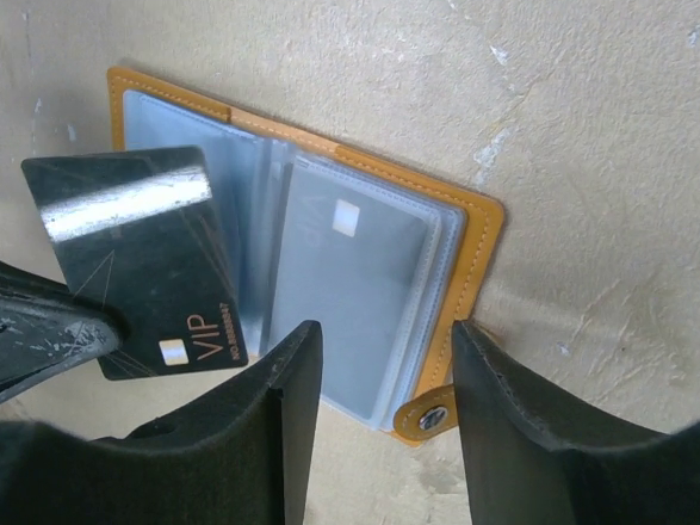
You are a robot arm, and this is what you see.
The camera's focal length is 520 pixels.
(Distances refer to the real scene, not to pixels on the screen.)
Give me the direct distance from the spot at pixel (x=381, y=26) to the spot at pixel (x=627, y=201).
8.5cm
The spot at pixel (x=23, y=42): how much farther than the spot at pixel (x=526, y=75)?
9.7cm
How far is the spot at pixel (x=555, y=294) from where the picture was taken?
15.3cm
